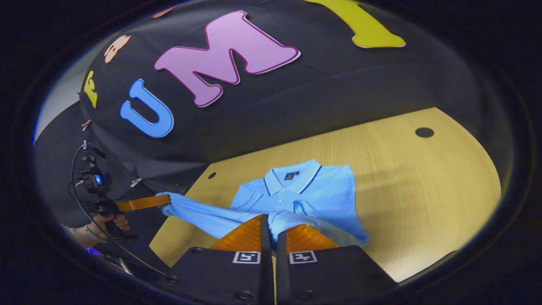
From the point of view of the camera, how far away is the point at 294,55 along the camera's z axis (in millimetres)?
362

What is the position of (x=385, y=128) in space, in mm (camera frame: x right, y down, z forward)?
(385, -90, 429)

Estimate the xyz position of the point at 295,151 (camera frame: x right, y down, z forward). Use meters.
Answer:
(0.091, -0.002, 0.588)

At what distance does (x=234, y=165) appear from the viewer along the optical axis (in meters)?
0.73

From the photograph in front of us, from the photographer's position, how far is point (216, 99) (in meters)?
0.49

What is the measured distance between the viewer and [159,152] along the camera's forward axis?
66.4 cm

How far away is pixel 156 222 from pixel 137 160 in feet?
1.74

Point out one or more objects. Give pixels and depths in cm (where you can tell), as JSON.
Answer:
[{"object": "sleeve", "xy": [205, 216], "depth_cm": 22.0}, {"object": "cable", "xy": [75, 179]}, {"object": "table", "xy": [426, 184]}, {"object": "shirt", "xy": [310, 189], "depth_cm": 37.4}]

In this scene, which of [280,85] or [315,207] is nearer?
[315,207]

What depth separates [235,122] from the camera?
0.57m

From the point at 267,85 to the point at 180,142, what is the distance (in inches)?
19.24

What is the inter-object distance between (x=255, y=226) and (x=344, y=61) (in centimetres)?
48.7

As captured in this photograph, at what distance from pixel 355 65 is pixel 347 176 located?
35.8 cm

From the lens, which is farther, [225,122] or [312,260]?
[225,122]

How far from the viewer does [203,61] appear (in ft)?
1.24

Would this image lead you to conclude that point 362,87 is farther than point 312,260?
Yes

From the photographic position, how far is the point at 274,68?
398 millimetres

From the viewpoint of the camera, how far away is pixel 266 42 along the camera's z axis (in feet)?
1.11
